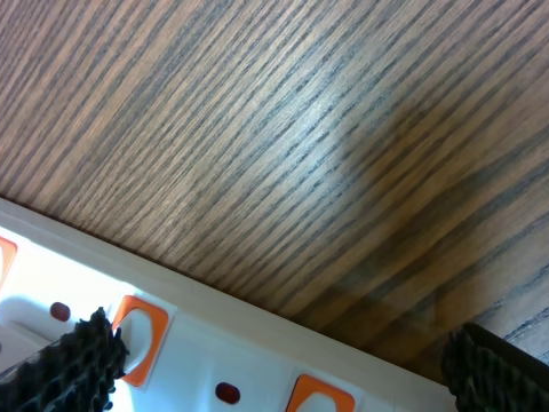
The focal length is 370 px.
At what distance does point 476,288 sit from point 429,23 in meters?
0.07

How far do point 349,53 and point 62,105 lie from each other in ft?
0.31

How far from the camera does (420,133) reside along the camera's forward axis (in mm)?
95

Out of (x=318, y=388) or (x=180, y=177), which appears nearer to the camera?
(x=318, y=388)

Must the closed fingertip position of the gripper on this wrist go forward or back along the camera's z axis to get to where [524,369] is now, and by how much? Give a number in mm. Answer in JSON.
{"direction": "back", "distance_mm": 28}

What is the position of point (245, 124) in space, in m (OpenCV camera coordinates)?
(-0.008, -0.024, 0.108)

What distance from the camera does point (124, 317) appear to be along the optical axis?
0.11 metres

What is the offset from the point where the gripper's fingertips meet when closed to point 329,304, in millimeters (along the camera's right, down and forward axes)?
(12, -5, 15)

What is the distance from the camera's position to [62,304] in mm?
111

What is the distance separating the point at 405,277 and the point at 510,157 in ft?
0.14

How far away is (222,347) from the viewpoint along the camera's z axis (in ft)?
0.33

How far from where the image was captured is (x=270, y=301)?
0.12m

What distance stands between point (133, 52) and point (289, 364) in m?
0.10

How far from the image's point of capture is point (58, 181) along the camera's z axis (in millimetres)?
132

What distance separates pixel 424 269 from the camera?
0.10m

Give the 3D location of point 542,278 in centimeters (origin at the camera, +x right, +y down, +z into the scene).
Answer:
(6.9, 1.9, 9.1)

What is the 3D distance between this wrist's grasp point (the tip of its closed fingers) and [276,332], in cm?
1.1

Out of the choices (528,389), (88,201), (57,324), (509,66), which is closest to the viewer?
(528,389)

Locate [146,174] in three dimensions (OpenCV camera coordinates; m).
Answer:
(-0.041, -0.010, 0.121)

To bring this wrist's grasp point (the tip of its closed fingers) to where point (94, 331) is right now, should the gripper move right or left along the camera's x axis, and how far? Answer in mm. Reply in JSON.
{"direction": "left", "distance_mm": 45}

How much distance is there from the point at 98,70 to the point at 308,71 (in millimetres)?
68

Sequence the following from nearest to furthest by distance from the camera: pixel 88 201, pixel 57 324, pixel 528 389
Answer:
pixel 528 389, pixel 57 324, pixel 88 201

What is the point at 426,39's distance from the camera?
0.09 m

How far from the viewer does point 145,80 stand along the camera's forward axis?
11.6cm

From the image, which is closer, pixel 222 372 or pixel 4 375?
pixel 4 375

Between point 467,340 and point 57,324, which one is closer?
point 467,340

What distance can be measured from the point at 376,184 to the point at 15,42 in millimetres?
128
